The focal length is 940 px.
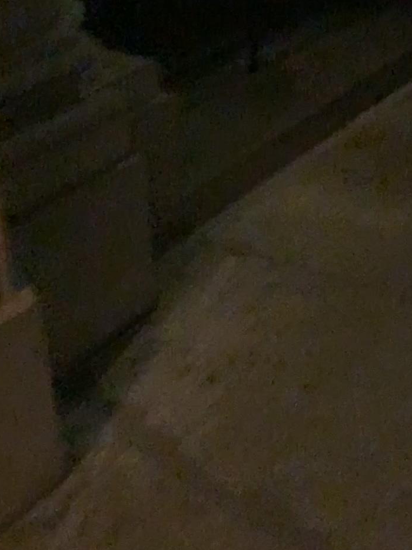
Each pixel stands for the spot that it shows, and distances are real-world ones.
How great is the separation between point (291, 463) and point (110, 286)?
2.41 feet

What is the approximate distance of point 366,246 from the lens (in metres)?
3.07

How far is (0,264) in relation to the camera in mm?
1843

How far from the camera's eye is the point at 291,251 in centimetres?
306

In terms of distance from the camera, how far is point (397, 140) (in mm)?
3907

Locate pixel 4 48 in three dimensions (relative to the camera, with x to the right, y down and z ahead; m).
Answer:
(-0.45, -0.50, 2.15)

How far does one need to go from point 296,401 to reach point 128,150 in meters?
0.84

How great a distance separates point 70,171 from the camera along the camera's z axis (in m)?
2.36

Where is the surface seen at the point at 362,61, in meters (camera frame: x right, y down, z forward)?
(0.73, -0.99, 4.43)

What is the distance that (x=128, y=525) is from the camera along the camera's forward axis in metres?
1.99

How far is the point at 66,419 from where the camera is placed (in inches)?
91.2

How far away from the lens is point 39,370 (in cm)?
198

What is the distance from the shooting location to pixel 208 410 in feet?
7.69

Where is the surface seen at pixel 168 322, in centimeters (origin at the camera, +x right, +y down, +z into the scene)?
(-11, 14, 270)
